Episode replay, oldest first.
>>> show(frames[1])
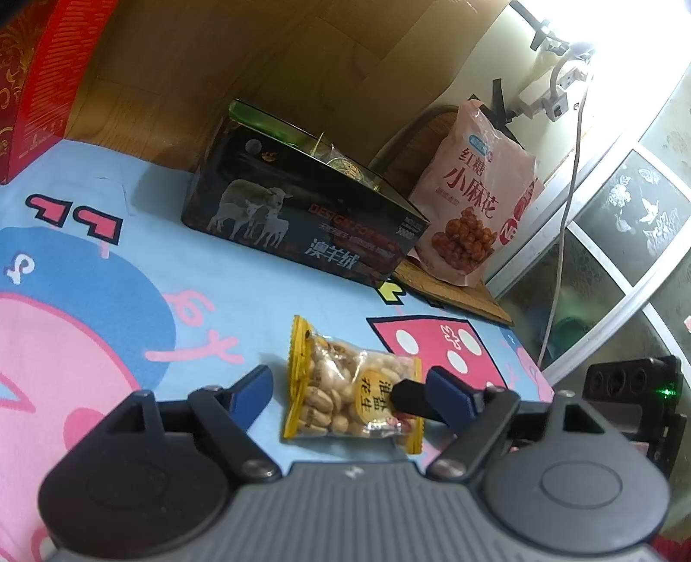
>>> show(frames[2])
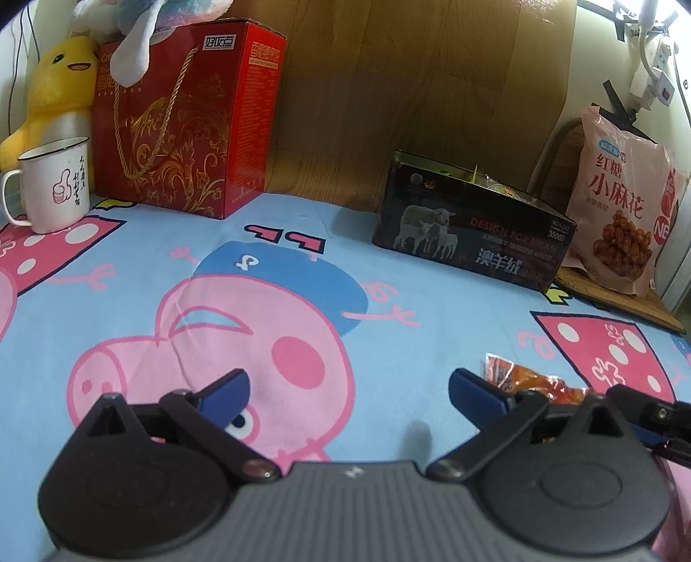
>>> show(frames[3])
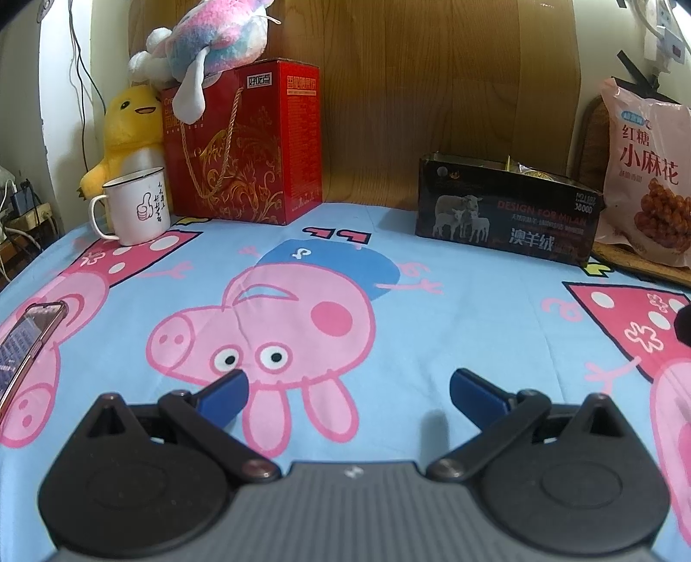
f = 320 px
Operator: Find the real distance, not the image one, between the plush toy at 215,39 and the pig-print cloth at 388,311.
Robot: 353 millimeters
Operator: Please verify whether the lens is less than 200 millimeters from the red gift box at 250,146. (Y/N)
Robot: N
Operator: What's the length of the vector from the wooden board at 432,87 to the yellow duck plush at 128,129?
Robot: 419 millimeters
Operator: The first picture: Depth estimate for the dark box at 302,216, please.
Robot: 238 millimeters
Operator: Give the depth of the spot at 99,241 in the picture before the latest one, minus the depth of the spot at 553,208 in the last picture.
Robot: -53 millimeters
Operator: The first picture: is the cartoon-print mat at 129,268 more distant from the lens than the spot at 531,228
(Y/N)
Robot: N
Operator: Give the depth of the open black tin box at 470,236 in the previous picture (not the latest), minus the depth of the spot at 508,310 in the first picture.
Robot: -408 millimeters
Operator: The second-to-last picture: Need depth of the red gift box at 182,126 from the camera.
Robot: 245 millimeters
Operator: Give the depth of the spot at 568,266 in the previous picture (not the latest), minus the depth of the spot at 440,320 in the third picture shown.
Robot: 159 millimeters
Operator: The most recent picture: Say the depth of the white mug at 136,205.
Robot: 319 millimeters
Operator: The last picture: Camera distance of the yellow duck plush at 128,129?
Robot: 318 millimeters
